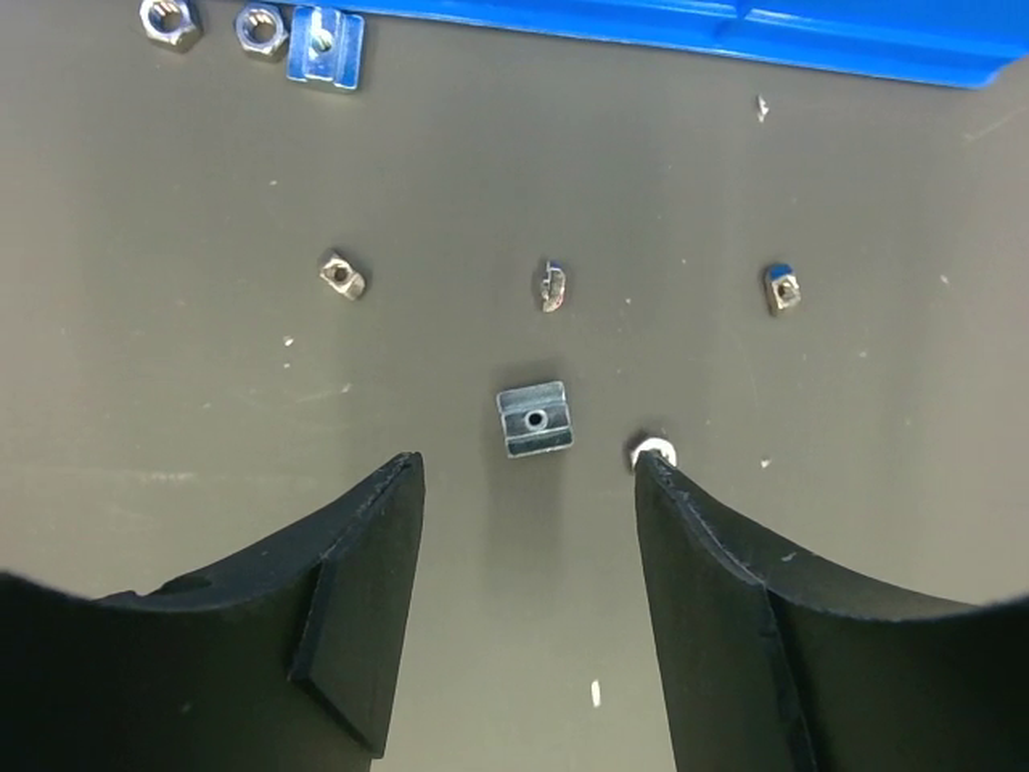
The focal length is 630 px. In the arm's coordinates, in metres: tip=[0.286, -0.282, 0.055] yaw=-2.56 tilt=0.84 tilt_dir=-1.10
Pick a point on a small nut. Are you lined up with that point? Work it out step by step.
Small nut: pixel (341, 274)
Spot straight below the gripper: (514, 447)
Error right in the picture ≈ -0.049 m
Error up in the picture ≈ 0.050 m
Picture right, in the arm's axes = (cos(yaw), sin(yaw)) = (cos(-2.56), sin(-2.56)) = (-0.836, -0.549)
Picture up, in the arm's axes = (-sin(yaw), cos(yaw)) = (0.549, -0.836)
Move = error right × picture right + error up × picture up = -0.049 × (-0.836, -0.549) + 0.050 × (0.549, -0.836) = (0.068, -0.015) m
Target = tip + move = (0.286, -0.282) + (0.068, -0.015) = (0.354, -0.297) m
Distance to move = √(0.068² + (-0.015)²) = 0.070 m
Lined up (within 0.02 m)? 0.070 ≥ 0.02, so no
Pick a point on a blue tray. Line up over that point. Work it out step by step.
Blue tray: pixel (926, 41)
Spot straight below the gripper: (514, 447)
Error right in the picture ≈ 0.109 m
Error up in the picture ≈ 0.109 m
Picture right, in the arm's axes = (cos(yaw), sin(yaw)) = (cos(-2.56), sin(-2.56)) = (-0.836, -0.549)
Picture up, in the arm's axes = (-sin(yaw), cos(yaw)) = (0.549, -0.836)
Move = error right × picture right + error up × picture up = 0.109 × (-0.836, -0.549) + 0.109 × (0.549, -0.836) = (-0.031, -0.151) m
Target = tip + move = (0.286, -0.282) + (-0.031, -0.151) = (0.255, -0.433) m
Distance to move = √((-0.031)² + (-0.151)²) = 0.154 m
Lined up before the move (within 0.02 m)? 0.154 ≥ 0.02, so no
